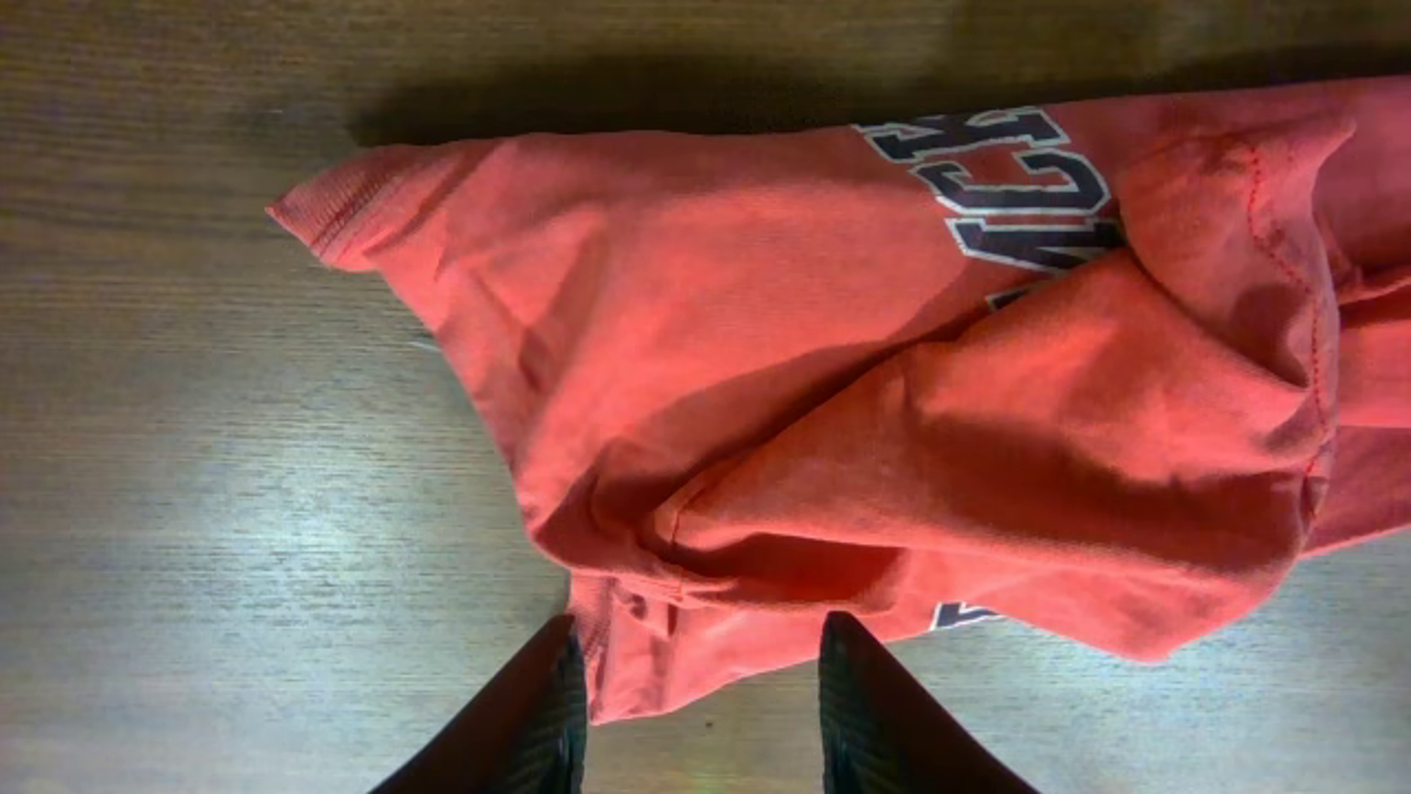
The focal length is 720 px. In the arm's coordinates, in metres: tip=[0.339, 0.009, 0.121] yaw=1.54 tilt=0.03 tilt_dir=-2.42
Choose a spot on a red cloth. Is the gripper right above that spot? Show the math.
Red cloth: pixel (805, 440)
Where the gripper would land: (711, 370)
Offset right in the image: about 0.024 m
Offset up in the image: about -0.014 m
Image right, in the arm's axes = (cos(yaw), sin(yaw)) = (cos(1.54), sin(1.54)) = (0.031, 1.000)
Image up, in the arm's axes = (-sin(yaw), cos(yaw)) = (-1.000, 0.031)
Move = offset right * image right + offset up * image up = 0.024 * (0.031, 1.000) + (-0.014) * (-1.000, 0.031) = (0.015, 0.024) m
Target = tip + move = (0.339, 0.009) + (0.015, 0.024) = (0.354, 0.033) m
Distance to move = sqrt(0.015^2 + 0.024^2) = 0.028 m
Lined up (within 0.02 m)? 0.028 >= 0.02, so no
